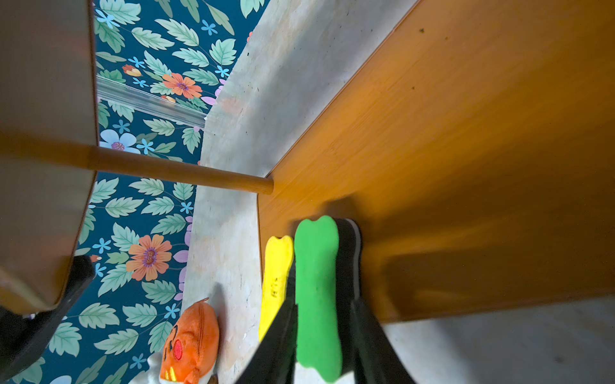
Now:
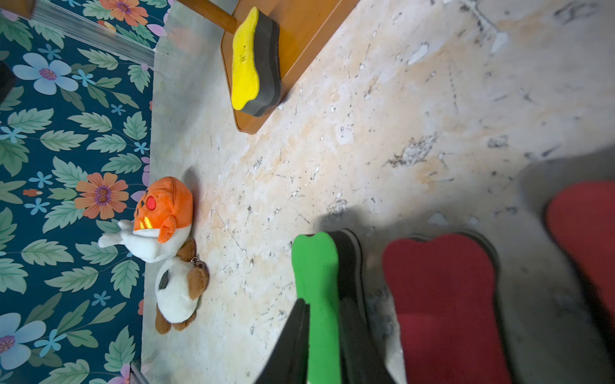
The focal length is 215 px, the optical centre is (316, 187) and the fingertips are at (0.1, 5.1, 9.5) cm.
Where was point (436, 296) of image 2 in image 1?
out of view
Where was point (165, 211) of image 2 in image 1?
[189, 364]
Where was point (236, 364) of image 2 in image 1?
out of view
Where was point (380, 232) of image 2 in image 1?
out of view
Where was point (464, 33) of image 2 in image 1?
out of view
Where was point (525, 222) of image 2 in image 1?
out of view
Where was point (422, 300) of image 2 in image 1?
out of view
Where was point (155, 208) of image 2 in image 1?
[181, 359]
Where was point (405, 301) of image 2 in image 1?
out of view
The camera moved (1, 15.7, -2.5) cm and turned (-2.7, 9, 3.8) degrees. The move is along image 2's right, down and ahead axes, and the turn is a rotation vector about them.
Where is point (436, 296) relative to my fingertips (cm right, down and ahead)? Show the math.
Match in image 1: out of view, so can't triangulate
Estimated depth ≈ 7.7 cm
Right of the camera ≈ 4.3 cm
Down from the camera ≈ 3.7 cm
From the fingertips = (right, down, depth) − fingertips = (4.3, 3.7, 7.7) − (0.1, 5.1, 9.5) = (4.2, -1.4, -1.8) cm
Is that point where the fingertips would close? no
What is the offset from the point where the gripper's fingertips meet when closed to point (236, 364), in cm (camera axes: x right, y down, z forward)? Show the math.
Match in image 1: out of view, so can't triangulate
Estimated depth ≈ 19.5 cm
Right of the camera ≈ -7.4 cm
Down from the camera ≈ 15.1 cm
From the fingertips = (right, down, depth) − fingertips = (-7.4, 15.1, 19.5) − (0.1, 5.1, 9.5) = (-7.5, 10.0, 10.0) cm
Is that point where the fingertips would close? no
